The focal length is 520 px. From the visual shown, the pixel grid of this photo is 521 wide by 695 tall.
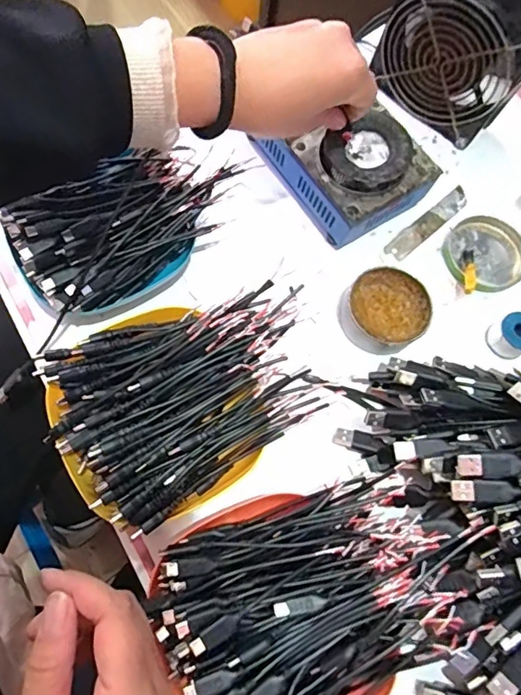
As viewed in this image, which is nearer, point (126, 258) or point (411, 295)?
point (126, 258)

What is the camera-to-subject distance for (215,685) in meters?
0.289

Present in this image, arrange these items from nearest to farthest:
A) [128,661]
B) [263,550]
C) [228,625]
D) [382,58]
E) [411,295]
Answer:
[128,661] < [228,625] < [263,550] < [411,295] < [382,58]

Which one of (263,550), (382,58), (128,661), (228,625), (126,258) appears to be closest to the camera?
(128,661)

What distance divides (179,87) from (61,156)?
0.265ft

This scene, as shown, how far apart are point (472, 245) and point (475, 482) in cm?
21.7

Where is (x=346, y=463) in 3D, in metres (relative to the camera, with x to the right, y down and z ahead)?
(0.060, 0.084, 0.394)

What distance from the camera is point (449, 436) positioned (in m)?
0.368

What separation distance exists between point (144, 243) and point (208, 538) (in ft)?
0.704

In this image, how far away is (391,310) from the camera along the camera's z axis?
42.3cm

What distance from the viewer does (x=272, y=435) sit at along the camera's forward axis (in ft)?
1.177

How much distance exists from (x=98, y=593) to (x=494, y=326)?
0.354 meters

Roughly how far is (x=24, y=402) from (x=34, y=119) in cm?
28.6

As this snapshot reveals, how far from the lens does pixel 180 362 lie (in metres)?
0.343

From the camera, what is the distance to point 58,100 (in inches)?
9.83

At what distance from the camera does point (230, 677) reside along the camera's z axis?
0.956 ft

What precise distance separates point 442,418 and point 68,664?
0.275 metres

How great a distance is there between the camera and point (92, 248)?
0.370 m

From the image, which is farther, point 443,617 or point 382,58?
point 382,58

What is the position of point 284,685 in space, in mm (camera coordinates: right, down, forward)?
(11, 188, 303)

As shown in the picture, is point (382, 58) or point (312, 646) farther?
point (382, 58)

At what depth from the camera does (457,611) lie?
0.324 meters

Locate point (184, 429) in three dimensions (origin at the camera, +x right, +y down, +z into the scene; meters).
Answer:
(-0.052, 0.053, 0.340)
